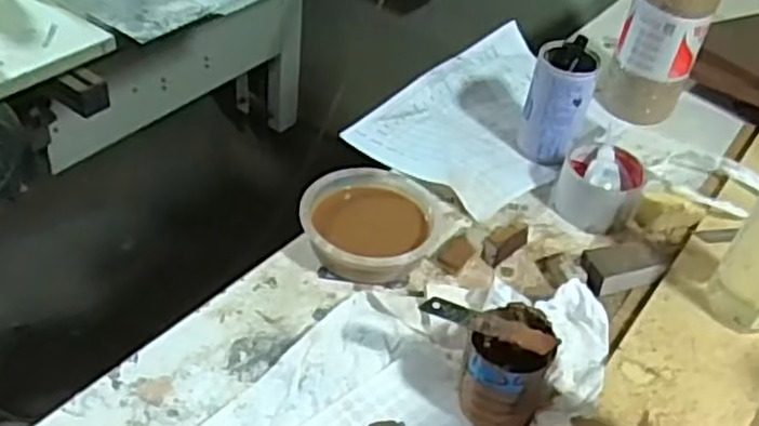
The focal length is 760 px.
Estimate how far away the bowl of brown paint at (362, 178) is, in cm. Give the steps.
Edge pixels: (299, 219), (444, 219)
Real span across the view: about 13.6 cm
Span in the image = 444 - 299 = 145 px
Distance from the camera = focal length * real span / span in the image = 760 * 13.6 / 145 = 71.3 cm
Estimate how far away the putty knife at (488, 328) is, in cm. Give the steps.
Edge pixels: (426, 300), (556, 345)
Real span across the view: about 10.1 cm
Span in the image = sqrt((556 - 426)^2 + (345 - 300)^2) = 138 px
Distance from the camera = focal length * real span / span in the image = 760 * 10.1 / 138 = 55.6 cm
